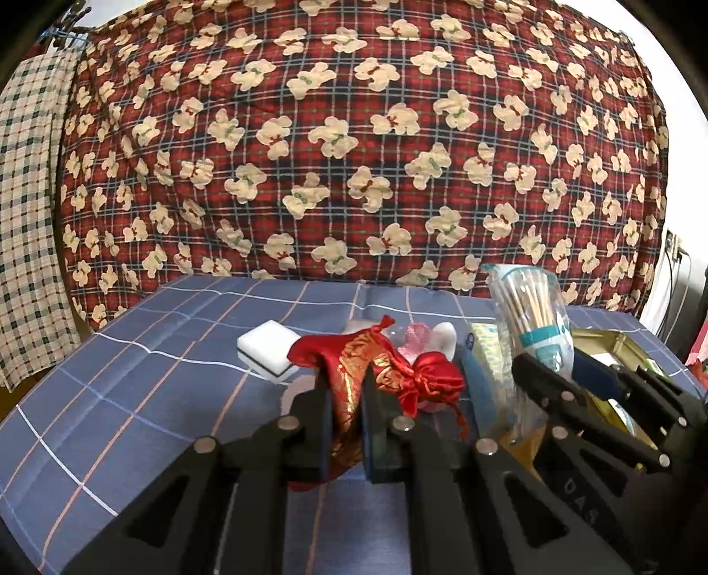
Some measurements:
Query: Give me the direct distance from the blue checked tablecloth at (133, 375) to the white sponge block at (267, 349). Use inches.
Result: about 6.3 in
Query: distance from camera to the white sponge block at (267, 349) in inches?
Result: about 9.9 in
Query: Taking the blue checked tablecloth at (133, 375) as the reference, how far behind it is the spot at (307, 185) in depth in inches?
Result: about 7.5 in
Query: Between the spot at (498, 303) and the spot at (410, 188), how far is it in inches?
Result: about 12.2 in
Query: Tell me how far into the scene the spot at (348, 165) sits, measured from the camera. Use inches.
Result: about 15.2 in
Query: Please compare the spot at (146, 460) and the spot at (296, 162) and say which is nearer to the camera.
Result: the spot at (146, 460)
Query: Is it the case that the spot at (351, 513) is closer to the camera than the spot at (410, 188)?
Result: yes
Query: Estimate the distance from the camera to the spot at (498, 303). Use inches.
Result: about 6.1 in
